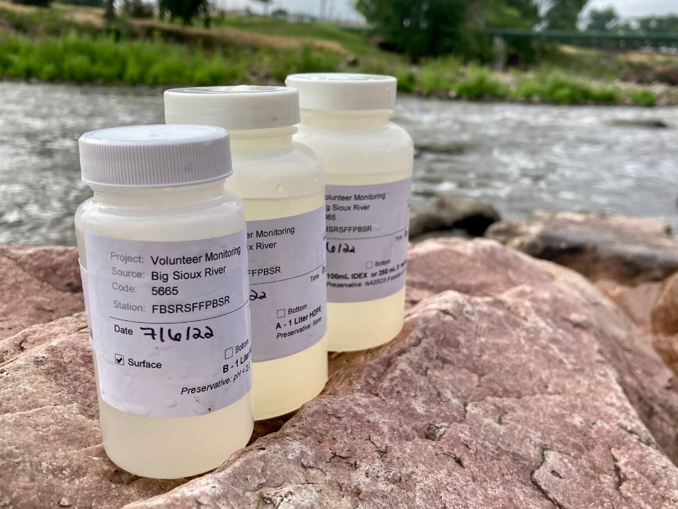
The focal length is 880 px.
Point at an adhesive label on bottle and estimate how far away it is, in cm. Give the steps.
Location: (170, 323)
Opposite edges: (150, 241), (192, 415)
Apparent span = sqrt((192 - 150)^2 + (415 - 241)^2) = 179 px
Actual span ≈ 7.0 cm
Distance from the camera = focal length * actual span / apparent span = 880 * 7.0 / 179 = 34.4 cm
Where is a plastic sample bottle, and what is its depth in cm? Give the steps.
Location: (165, 298)
Opposite edges: (151, 128), (181, 475)
Apparent span = sqrt((181 - 151)^2 + (475 - 128)^2) = 348 px
Actual span ≈ 13.6 cm
Distance from the camera = focal length * actual span / apparent span = 880 * 13.6 / 348 = 34.4 cm
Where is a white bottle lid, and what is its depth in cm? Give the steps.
Location: (155, 155)
Opposite edges: (81, 158), (230, 154)
Apparent span = sqrt((230 - 81)^2 + (158 - 154)^2) = 149 px
Actual span ≈ 5.5 cm
Distance from the camera = focal length * actual span / apparent span = 880 * 5.5 / 149 = 32.5 cm
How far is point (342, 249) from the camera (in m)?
0.46
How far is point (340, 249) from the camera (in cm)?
45.7
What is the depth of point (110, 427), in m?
0.36
